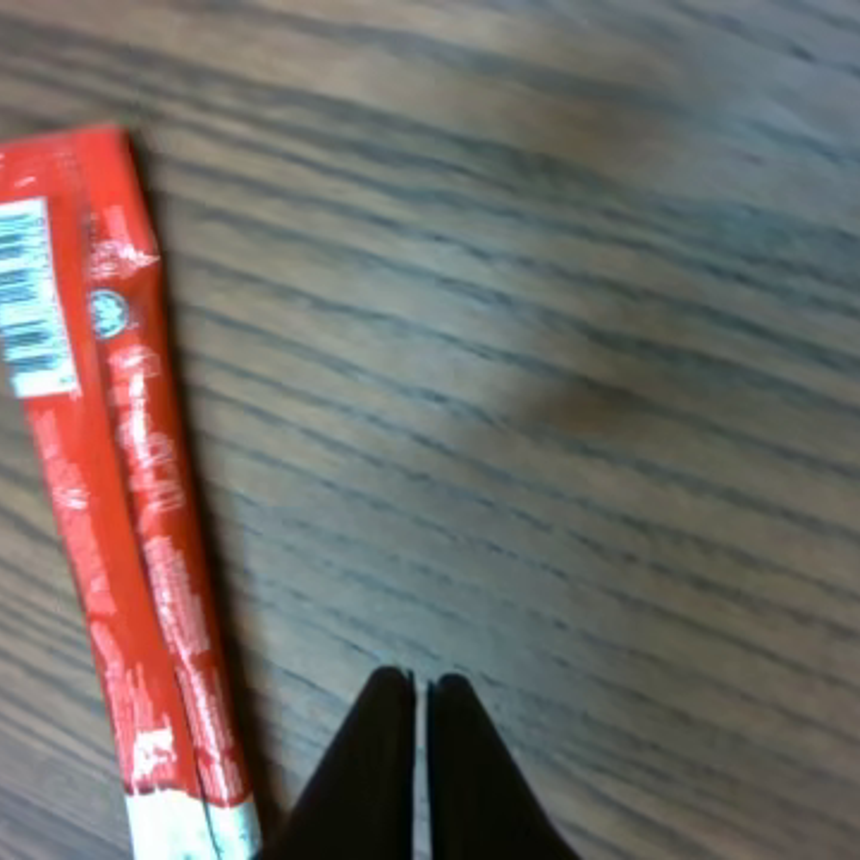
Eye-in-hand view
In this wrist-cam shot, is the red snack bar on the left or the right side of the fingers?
left
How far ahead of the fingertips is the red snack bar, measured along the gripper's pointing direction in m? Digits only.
0.059
